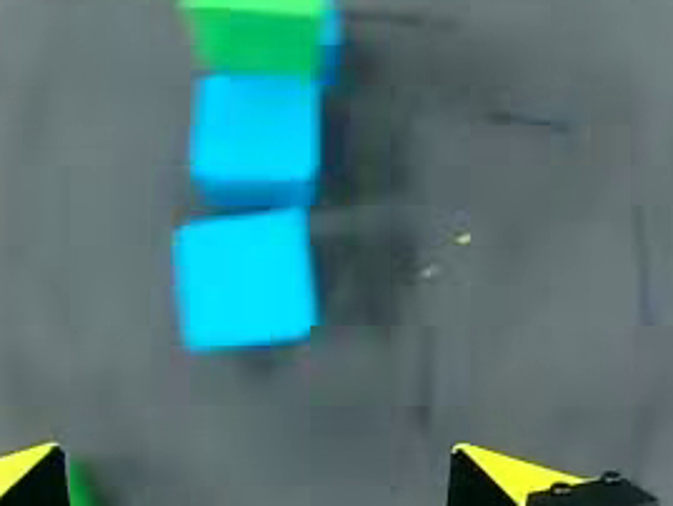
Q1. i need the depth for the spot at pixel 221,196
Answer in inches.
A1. Roughly 5.6 in from the viewpoint.

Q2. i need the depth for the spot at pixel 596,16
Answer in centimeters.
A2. It's roughly 19.1 cm from the lens.

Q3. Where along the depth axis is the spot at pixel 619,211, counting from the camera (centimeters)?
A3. Looks like 17.2 cm.

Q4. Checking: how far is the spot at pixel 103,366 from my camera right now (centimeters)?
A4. About 14.3 cm.

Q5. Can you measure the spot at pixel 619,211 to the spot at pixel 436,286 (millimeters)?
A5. Roughly 77 mm in a straight line.

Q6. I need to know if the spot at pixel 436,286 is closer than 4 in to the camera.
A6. no

